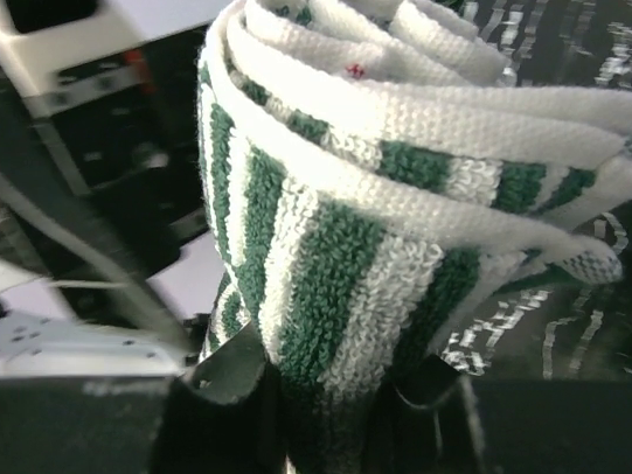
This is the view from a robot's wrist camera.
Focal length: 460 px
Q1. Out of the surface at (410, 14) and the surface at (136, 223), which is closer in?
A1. That would be the surface at (410, 14).

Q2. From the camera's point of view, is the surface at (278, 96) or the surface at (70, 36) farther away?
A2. Farther: the surface at (70, 36)

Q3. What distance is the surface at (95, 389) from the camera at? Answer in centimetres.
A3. 3.5 cm.

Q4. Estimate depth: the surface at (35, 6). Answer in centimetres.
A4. Approximately 19.2 cm.

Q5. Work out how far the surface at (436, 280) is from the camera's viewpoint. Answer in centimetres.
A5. Roughly 6.6 cm from the viewpoint.

